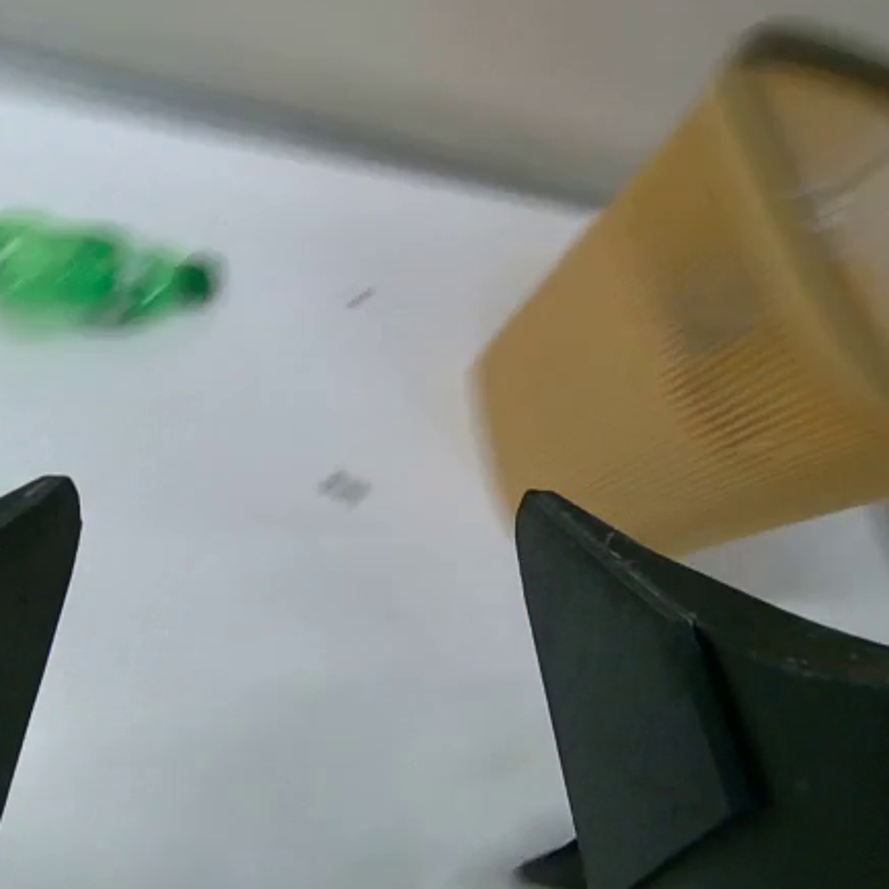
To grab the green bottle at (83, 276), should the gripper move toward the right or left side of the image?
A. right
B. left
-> B
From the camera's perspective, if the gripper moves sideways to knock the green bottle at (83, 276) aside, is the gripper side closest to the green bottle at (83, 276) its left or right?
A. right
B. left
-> B
